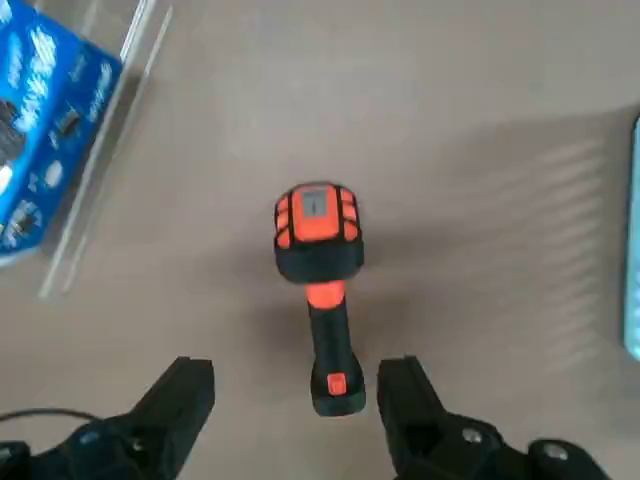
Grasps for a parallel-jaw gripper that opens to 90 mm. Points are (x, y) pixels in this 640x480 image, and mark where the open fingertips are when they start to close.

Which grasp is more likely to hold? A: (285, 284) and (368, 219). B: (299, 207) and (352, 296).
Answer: A

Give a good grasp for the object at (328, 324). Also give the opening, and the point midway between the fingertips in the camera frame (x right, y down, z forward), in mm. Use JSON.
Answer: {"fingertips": [[295, 303], [358, 299]], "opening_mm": 54, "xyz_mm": [3, 48, 325]}

